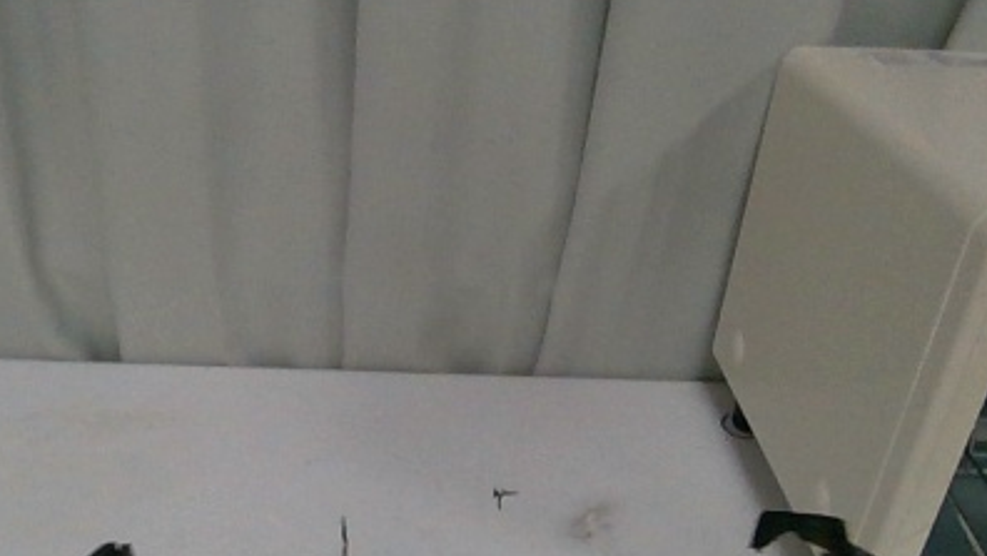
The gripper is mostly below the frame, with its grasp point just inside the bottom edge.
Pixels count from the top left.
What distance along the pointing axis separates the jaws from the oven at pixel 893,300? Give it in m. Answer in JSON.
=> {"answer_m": 0.241}
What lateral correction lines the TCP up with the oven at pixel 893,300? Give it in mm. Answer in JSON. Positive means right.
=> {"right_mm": 182}
